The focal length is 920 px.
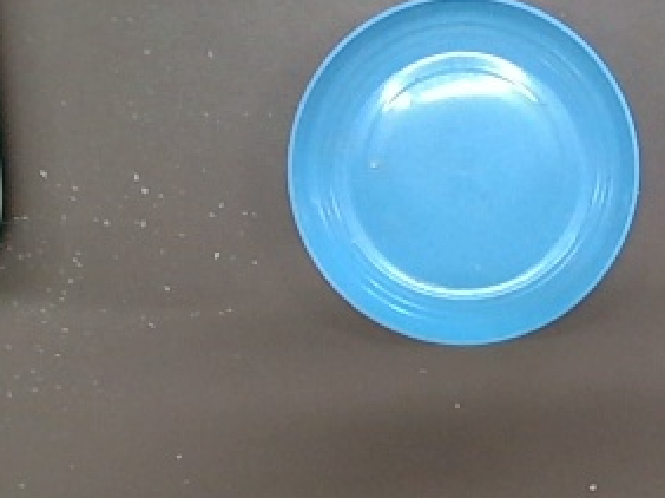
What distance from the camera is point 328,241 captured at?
0.536 meters

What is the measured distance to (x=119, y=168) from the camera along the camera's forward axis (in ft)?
1.847

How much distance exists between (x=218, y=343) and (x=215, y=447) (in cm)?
6.6

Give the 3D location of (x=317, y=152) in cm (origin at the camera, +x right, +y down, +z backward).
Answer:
(-0.7, -5.5, -53.2)

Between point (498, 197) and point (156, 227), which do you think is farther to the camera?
point (156, 227)

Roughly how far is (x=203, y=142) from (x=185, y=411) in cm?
16.5

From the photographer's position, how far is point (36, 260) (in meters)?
0.577

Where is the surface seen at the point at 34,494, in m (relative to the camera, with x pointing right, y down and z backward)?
(-0.183, 0.153, -0.599)

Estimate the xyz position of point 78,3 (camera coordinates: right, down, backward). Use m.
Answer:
(-0.143, -0.141, -0.552)

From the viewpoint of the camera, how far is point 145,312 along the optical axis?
0.574 meters

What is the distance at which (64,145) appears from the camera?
565 mm

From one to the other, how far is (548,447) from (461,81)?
230mm

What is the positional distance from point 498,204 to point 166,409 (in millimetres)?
239

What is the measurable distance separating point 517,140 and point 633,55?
8.5 cm

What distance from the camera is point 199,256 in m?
0.565

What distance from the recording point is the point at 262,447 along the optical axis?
0.577 m

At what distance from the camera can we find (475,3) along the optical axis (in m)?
0.501

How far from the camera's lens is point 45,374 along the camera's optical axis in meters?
0.587

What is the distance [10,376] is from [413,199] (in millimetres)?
269

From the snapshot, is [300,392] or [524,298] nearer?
[524,298]
